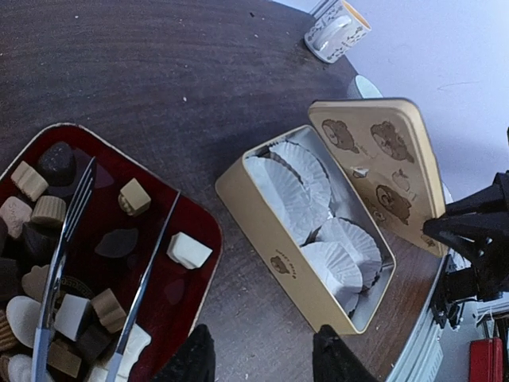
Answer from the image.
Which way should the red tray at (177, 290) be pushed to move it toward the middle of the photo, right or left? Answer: Right
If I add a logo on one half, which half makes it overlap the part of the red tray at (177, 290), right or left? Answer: Left
